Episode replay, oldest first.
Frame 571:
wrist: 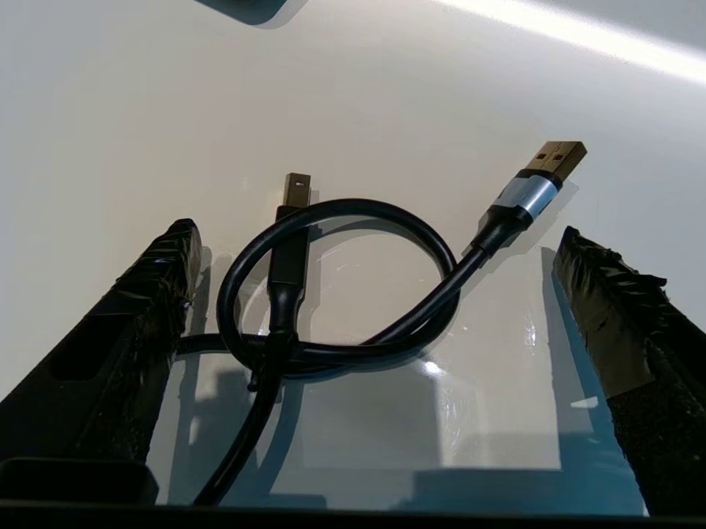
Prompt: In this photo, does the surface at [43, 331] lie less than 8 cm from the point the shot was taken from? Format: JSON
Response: {"answer": false}

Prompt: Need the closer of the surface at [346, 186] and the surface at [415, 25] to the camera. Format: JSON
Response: {"answer": "surface at [346, 186]"}

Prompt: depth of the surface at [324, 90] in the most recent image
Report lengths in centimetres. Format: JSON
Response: {"answer_cm": 16.4}

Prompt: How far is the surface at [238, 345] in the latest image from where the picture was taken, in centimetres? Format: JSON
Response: {"answer_cm": 12.0}

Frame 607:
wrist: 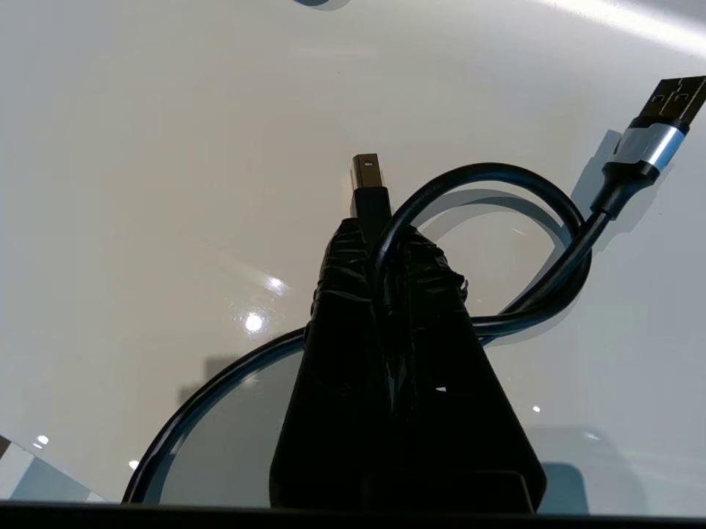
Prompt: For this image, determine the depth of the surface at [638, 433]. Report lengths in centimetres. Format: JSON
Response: {"answer_cm": 14.4}

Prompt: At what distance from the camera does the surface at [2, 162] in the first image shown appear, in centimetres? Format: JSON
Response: {"answer_cm": 13.6}

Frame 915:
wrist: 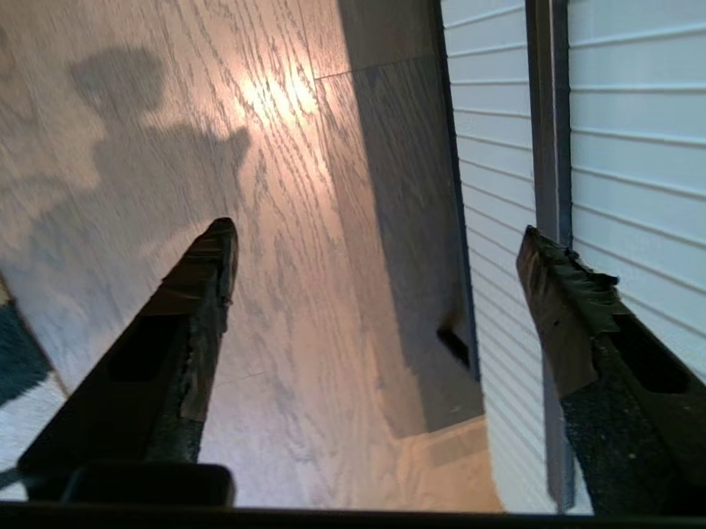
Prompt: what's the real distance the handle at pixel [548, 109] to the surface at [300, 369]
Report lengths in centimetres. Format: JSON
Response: {"answer_cm": 42.1}

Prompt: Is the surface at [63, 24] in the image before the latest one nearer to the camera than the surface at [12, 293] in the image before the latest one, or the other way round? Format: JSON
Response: {"answer": "surface at [12, 293] in the image before the latest one"}

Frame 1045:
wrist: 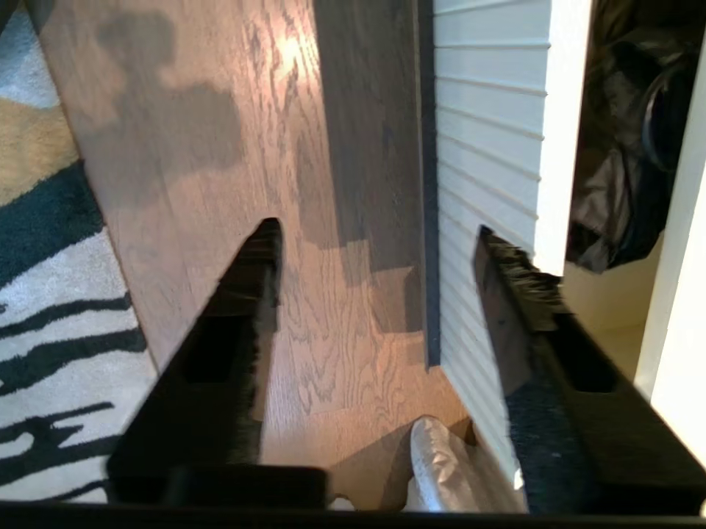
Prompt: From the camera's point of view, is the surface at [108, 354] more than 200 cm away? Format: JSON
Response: {"answer": false}

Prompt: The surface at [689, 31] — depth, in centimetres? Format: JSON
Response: {"answer_cm": 26.8}

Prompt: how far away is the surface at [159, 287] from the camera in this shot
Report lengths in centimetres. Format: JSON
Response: {"answer_cm": 65.9}

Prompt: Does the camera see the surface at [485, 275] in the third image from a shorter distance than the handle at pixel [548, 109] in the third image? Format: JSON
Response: {"answer": false}

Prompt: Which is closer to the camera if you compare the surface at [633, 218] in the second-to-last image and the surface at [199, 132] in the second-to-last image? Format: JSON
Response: {"answer": "surface at [633, 218] in the second-to-last image"}

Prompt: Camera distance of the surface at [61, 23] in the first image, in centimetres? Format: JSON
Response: {"answer_cm": 15.0}

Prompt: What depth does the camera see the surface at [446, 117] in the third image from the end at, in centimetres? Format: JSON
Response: {"answer_cm": 16.6}

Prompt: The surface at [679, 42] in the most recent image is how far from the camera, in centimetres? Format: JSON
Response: {"answer_cm": 26.3}

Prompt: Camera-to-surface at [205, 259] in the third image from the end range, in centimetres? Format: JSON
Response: {"answer_cm": 15.0}

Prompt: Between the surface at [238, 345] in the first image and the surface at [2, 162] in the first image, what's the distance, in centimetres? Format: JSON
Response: {"answer_cm": 9.3}

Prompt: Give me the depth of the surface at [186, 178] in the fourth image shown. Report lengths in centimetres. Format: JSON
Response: {"answer_cm": 60.9}

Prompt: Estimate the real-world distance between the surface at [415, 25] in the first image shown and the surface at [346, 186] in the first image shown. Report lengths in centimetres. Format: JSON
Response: {"answer_cm": 7.4}

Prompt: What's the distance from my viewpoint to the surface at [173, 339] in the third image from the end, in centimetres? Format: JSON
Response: {"answer_cm": 14.5}

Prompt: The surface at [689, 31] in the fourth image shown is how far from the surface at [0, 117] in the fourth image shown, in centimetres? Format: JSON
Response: {"answer_cm": 65.4}

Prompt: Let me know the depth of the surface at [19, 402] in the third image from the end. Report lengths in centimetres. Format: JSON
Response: {"answer_cm": 14.0}

